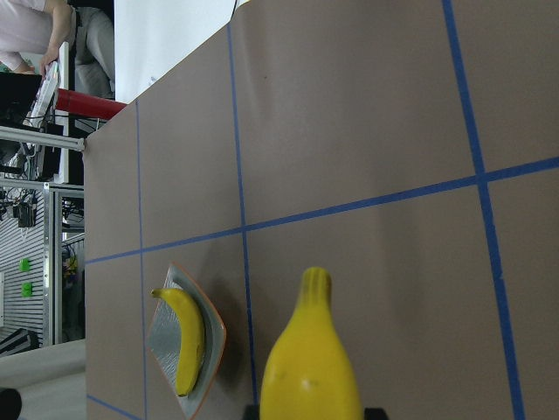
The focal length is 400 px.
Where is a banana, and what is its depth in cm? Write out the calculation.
Pixel: (181, 302)
Edges: (172, 288), (195, 381)
Span in the image = √((195 - 172)² + (381 - 288)²) = 96 px
Actual span ≈ 16.2 cm
Distance from the camera = focal length · actual span / span in the image = 400 · 16.2 / 96 = 67.5 cm
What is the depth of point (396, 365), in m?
0.483
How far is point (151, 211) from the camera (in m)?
0.965
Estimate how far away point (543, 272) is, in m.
0.379
